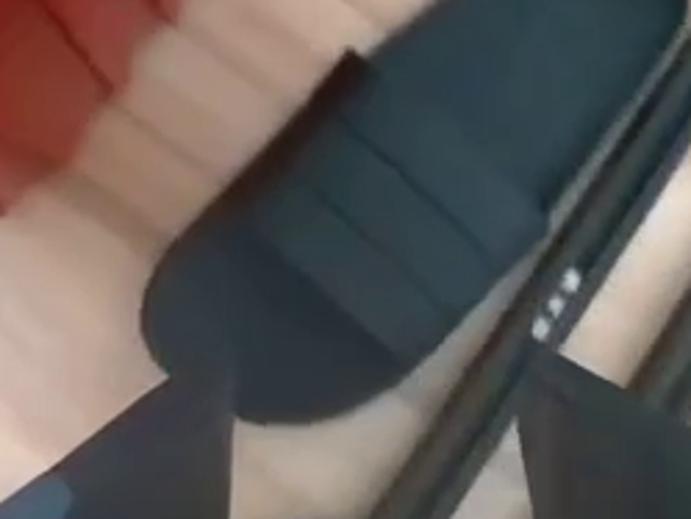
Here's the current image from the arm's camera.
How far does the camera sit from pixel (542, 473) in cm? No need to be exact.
10 cm.

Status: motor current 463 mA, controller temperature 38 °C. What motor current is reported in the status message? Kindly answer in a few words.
463 mA.

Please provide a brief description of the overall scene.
A dark slide sandal with a broad, ridged strap lies on a pale, beige surface, with a reddish area in the upper left corner. A long dark bar with a few small whitish marks runs diagonally along the right side. Two dark gripper fingers extend into view from the bottom of the image, which is rather blurry.

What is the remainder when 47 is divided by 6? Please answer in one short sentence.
The remainder is 5.

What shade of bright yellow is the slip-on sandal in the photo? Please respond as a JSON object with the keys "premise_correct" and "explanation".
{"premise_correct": false, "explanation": "The sandal is not bright yellow; it is a dark, nearly black colour."}

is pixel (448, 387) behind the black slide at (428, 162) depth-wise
Yes.

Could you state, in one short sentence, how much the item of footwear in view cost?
The photo does not allow me to tell what it cost.

